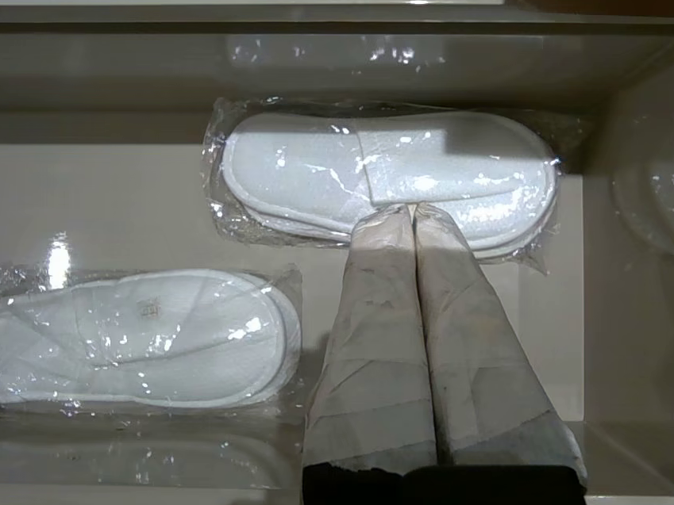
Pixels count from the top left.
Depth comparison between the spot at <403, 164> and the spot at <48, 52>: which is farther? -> the spot at <403, 164>
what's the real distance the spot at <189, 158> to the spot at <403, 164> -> 186 millimetres
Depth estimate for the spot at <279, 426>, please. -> 399 millimetres
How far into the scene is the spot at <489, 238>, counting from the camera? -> 387 millimetres
